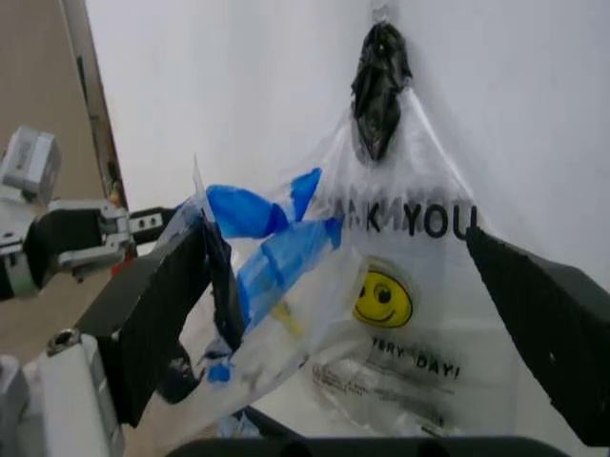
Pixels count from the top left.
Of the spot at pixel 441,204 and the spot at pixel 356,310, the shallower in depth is the spot at pixel 441,204.
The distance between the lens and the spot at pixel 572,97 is 0.304m.
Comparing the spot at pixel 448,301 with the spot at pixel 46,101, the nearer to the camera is the spot at pixel 448,301.
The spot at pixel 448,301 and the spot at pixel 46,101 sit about 2.143m from each other.
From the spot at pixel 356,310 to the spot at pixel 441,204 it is 0.158m.
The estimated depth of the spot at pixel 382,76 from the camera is 0.370m.
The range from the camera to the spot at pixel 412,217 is 0.370m.
